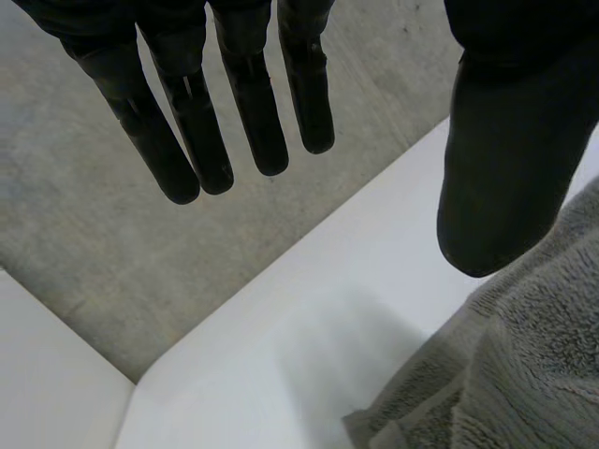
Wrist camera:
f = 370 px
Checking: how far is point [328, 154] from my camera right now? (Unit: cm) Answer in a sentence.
The range from the camera to point [328, 154] is 57.4 centimetres.
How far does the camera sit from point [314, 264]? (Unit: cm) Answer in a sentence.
The z-distance from the camera to point [314, 264] is 47.1 centimetres.
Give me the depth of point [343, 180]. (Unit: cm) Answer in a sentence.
The distance from the camera to point [343, 180] is 58.5 centimetres.
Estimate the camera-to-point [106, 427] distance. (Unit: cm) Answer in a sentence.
The range from the camera to point [106, 427] is 43.5 centimetres.
